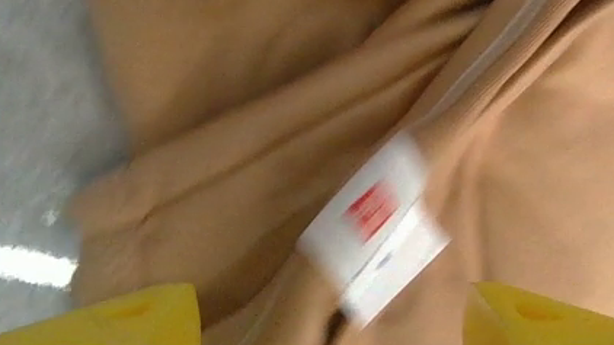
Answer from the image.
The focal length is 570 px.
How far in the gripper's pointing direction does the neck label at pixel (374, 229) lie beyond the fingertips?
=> 0.9 in
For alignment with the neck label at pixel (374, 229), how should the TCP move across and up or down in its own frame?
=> 0.3 in to the right and 0.0 in up
